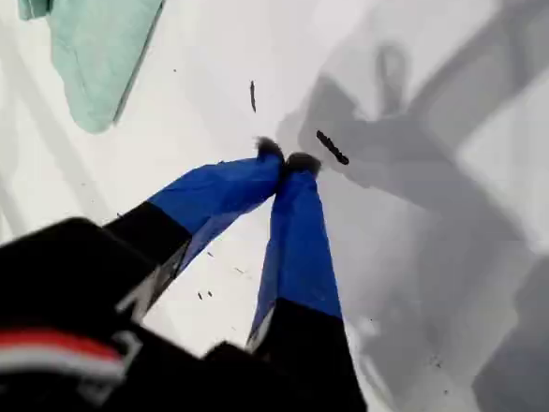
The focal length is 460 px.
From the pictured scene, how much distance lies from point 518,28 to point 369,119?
0.043 m

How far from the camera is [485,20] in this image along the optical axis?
10.0cm

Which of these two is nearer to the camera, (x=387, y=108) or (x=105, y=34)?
(x=387, y=108)

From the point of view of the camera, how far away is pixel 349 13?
0.407 ft

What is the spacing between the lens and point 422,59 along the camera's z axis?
0.369 ft

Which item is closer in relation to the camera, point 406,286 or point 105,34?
point 406,286

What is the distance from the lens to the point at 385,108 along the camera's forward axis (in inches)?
4.88

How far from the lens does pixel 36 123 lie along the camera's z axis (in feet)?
1.085

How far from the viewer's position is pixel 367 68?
0.124 m

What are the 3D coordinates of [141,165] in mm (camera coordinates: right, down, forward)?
(-67, -20, 232)

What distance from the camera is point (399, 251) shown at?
0.442ft

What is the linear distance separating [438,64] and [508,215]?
40mm

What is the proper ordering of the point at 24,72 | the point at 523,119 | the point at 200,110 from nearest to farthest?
the point at 523,119 < the point at 200,110 < the point at 24,72

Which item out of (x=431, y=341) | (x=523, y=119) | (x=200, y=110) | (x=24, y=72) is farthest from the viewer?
(x=24, y=72)

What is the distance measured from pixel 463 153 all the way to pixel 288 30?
65mm

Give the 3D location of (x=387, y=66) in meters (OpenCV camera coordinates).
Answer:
(0.029, -0.036, 0.120)

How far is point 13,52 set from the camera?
0.327 m

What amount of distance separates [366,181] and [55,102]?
0.778ft

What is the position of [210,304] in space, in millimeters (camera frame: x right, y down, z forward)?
(-31, 47, 220)

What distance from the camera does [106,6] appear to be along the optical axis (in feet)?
0.680

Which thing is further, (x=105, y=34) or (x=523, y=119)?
(x=105, y=34)
